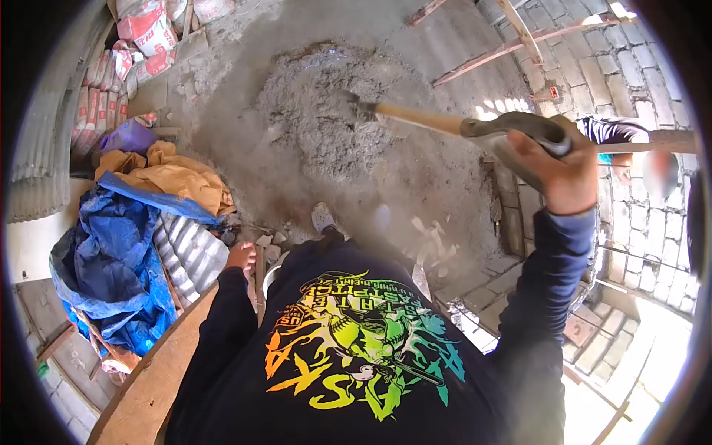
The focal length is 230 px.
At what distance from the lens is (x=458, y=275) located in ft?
5.09

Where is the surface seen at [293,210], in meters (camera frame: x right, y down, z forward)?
(-0.396, -0.109, 1.373)

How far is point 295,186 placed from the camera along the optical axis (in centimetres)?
134.2

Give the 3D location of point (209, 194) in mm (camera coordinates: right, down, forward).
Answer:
(-811, -182, 1056)

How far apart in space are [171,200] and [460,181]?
1.75 metres

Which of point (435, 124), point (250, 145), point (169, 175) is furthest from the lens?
point (250, 145)

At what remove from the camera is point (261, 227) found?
1332 mm

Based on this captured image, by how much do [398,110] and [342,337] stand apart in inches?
18.89

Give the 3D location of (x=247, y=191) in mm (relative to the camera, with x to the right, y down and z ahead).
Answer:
(-684, -227, 1288)

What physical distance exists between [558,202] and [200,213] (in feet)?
4.18

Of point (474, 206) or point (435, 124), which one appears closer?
point (435, 124)

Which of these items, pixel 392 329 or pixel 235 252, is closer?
pixel 392 329

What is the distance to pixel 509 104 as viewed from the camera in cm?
141.9

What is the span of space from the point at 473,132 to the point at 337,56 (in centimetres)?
127.4

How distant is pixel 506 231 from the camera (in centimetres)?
155.6

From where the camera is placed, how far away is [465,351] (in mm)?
220

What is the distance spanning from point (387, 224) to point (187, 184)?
1207 mm

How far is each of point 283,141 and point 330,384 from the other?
1340 mm

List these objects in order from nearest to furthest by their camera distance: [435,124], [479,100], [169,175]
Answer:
[435,124], [169,175], [479,100]

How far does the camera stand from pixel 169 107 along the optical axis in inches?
41.39

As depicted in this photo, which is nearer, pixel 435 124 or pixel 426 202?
pixel 435 124

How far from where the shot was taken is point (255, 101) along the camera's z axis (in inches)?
45.09

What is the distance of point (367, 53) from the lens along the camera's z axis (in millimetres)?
1203
